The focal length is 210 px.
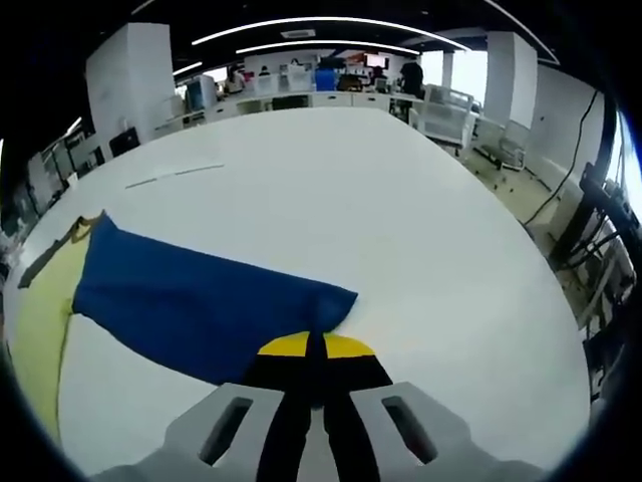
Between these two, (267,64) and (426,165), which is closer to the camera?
(426,165)

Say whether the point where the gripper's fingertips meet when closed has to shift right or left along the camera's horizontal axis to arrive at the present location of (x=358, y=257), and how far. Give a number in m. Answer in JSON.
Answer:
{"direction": "right", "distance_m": 0.021}

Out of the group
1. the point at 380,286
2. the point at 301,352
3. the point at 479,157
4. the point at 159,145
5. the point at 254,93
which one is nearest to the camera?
the point at 301,352

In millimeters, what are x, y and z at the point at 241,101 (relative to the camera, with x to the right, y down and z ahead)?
(-796, -1457, 1769)

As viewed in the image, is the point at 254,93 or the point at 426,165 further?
the point at 254,93

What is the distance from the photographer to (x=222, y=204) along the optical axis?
0.760 feet

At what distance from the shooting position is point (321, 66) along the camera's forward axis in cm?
440.8

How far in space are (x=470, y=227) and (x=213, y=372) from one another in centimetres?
25.9

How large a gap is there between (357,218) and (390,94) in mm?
2253

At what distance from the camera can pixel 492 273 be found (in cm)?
13.8

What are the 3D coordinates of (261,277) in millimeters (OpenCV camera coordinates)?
(-41, 27, 150)

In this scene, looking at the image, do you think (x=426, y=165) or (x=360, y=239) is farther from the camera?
(x=426, y=165)

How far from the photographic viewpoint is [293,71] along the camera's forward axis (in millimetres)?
1679

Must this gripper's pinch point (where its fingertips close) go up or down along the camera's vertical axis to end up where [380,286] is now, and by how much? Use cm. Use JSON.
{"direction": "up", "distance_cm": 2.3}

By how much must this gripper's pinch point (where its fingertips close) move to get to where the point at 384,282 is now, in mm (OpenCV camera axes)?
(37, -26, 16)

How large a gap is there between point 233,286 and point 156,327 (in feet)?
0.236

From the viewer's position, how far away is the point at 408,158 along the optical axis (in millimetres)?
318

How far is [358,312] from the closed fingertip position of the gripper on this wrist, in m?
0.018

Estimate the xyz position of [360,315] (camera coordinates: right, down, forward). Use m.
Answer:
(0.027, 0.047, 0.127)

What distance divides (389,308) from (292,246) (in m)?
0.091

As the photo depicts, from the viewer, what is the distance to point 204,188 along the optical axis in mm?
268

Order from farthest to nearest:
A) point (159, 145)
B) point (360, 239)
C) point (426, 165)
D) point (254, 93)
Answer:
point (254, 93)
point (159, 145)
point (426, 165)
point (360, 239)

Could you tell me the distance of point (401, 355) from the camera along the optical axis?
0.341ft

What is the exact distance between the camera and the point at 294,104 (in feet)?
8.644

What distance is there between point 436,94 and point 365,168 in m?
1.799

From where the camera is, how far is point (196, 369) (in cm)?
9.7

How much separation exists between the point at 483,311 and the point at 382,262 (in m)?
0.091
